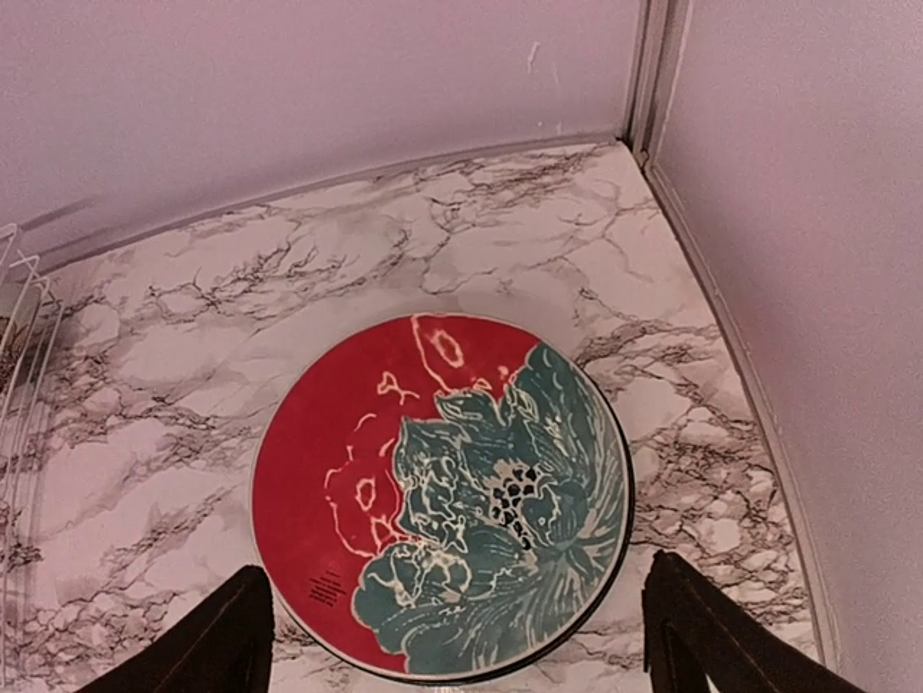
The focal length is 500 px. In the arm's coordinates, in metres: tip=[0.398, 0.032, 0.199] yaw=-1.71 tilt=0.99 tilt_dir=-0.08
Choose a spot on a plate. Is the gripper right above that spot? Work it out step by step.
Plate: at (443, 490)
Spot straight below the gripper: (481, 602)
Error right in the picture ≈ -0.020 m
Error up in the picture ≈ 0.065 m
Picture right, in the arm's axes = (cos(yaw), sin(yaw)) = (cos(-1.71), sin(-1.71)) = (-0.139, -0.990)
Picture up, in the arm's axes = (-sin(yaw), cos(yaw)) = (0.990, -0.139)
Move = error right × picture right + error up × picture up = -0.020 × (-0.139, -0.990) + 0.065 × (0.990, -0.139) = (0.067, 0.011) m
New position = tip + move = (0.398, 0.032) + (0.067, 0.011) = (0.465, 0.043) m
Length of the move = √(0.067² + 0.011²) = 0.068 m
Lined up (within 0.02 m)? 0.068 ≥ 0.02, so no
